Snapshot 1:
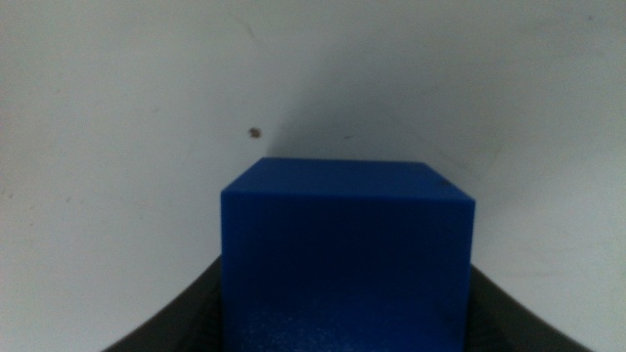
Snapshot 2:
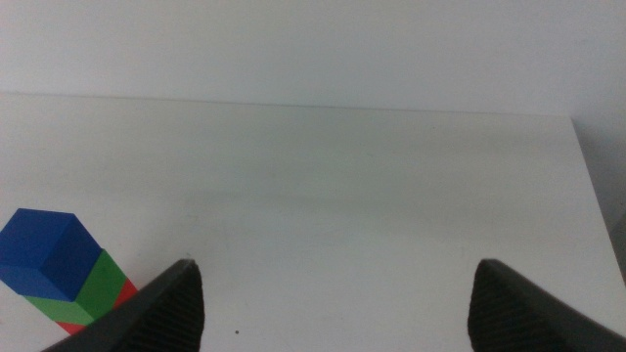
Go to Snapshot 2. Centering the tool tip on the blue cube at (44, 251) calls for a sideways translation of 20.3 cm to the left.
